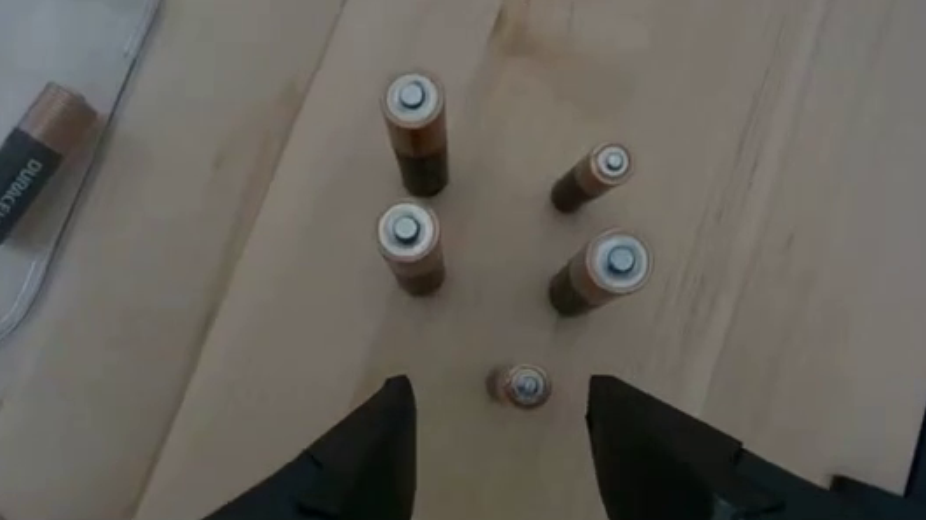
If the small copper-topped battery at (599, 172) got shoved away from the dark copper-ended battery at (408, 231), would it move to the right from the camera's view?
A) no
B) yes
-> B)
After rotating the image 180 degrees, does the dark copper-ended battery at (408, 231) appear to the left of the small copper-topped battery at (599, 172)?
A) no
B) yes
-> A)
